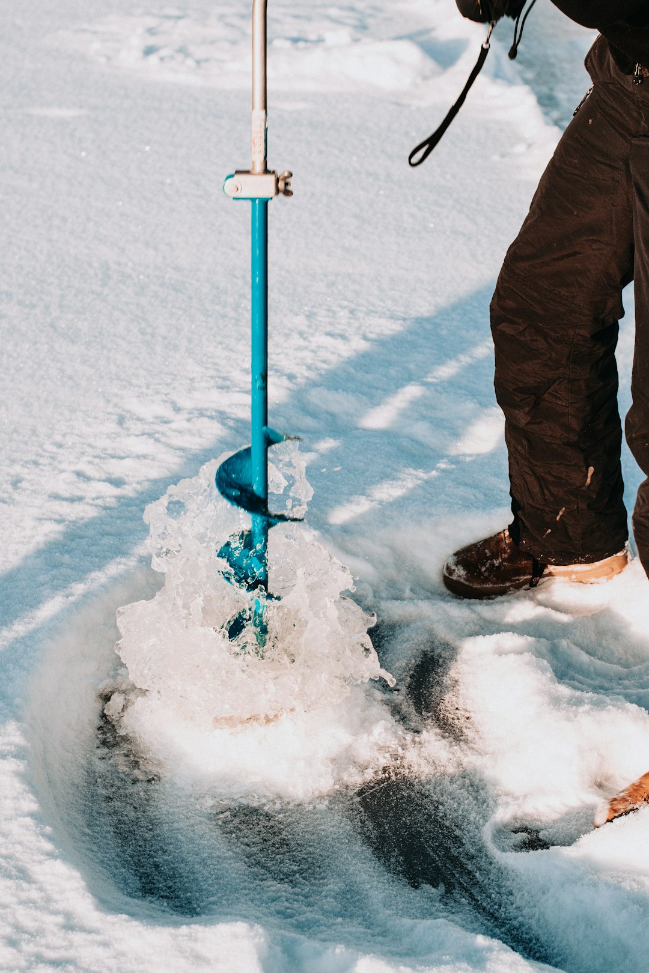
distance from camera to the metal clamp on auger at 257,185 (feet) ... 7
distance from camera to the black nylon loop strap at 452,110 (feet) ... 8
distance from camera to the spot at 424,327 (feet) ... 11
